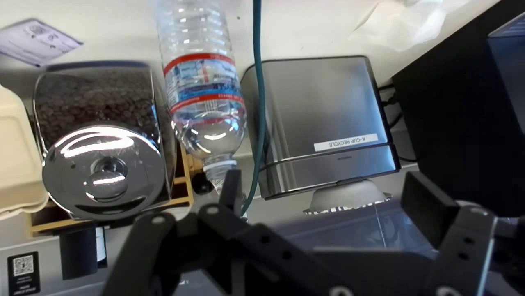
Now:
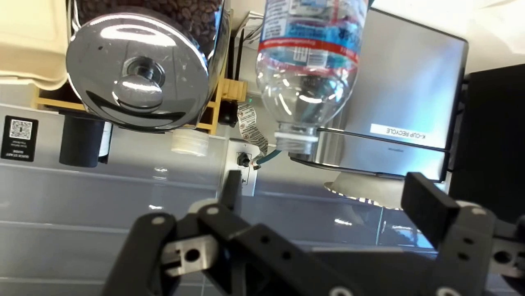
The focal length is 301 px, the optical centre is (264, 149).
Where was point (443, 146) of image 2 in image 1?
[385, 141]
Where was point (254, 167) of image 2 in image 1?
hidden
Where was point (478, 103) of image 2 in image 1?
[408, 97]
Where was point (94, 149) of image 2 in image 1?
[92, 255]
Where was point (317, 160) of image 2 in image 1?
[283, 189]
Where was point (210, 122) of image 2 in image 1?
[186, 195]
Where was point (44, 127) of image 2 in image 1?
[43, 256]
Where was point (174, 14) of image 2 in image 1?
[118, 117]
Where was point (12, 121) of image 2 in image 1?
[14, 260]
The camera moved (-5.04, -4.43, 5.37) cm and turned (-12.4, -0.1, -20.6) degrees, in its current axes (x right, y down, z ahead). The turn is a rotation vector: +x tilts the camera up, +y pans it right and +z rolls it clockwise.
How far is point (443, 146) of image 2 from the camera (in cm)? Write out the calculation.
Same point in image 1: (385, 141)
Lens distortion: small
With the camera's turn undone = (385, 141) rotated by (12.4, 0.1, 20.6) degrees = (394, 120)
Parallax in x = 394 - 443 = -49 px
Pixels from centre = 394 - 264 = 130 px
Depth = (focal length × move right - pixels from centre × move ahead) / parallax = (301 × (-5.04) - 130 × 5.37) / (-49) = (-1517.04 - 698.1) / (-49) = -2215.14 / (-49) = 45.2 cm
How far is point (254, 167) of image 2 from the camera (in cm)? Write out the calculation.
Same point in image 1: hidden, so can't triangulate
Depth by eye ≈ 56.8 cm
